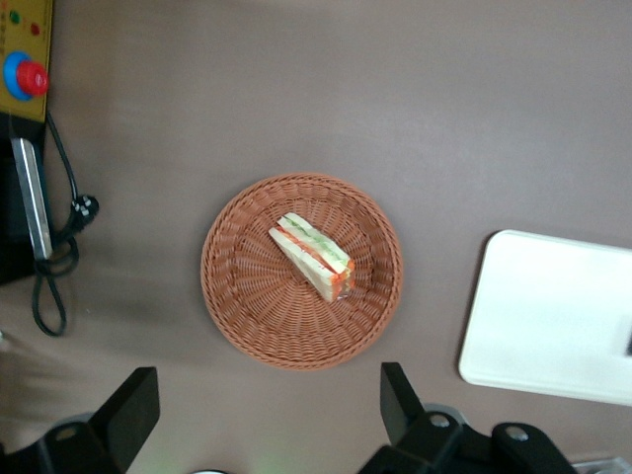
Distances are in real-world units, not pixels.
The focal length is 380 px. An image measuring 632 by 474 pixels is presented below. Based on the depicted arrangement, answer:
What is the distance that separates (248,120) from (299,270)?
238 millimetres

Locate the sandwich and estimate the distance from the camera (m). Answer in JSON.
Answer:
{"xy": [314, 257], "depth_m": 0.506}

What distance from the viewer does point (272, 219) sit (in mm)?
586

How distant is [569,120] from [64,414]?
3.088 feet

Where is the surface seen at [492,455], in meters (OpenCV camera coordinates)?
(0.044, 0.055, 0.097)

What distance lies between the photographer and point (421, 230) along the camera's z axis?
611mm

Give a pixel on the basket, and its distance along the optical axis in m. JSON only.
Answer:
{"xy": [248, 297], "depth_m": 0.598}

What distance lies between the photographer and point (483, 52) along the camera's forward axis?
0.58m

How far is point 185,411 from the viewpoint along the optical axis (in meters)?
0.64

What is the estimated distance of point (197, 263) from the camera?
1.974 feet

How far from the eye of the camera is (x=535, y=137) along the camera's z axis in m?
0.60

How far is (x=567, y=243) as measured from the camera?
2.041 feet

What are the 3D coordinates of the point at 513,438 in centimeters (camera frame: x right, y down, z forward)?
(4.9, 4.9, 9.5)

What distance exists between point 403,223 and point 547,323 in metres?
0.30

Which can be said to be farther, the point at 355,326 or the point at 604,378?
the point at 604,378

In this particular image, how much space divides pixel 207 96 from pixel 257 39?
11.1cm

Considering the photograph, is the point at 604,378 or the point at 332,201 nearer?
the point at 332,201

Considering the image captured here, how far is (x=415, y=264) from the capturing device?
0.62 meters
